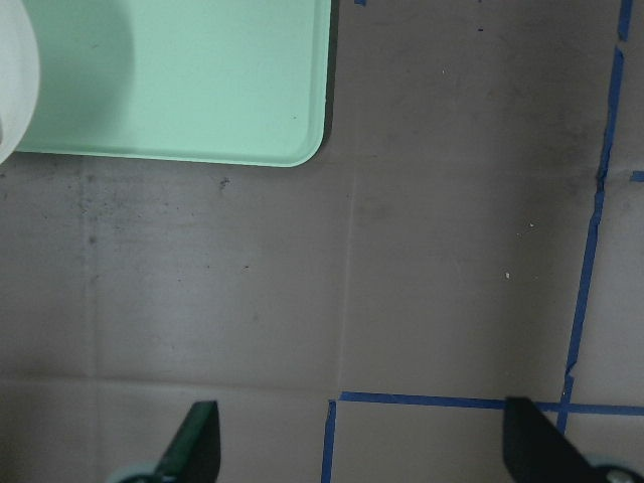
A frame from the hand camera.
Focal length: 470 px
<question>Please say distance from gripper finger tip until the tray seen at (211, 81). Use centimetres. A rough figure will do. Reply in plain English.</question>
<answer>Approximately 35cm.</answer>
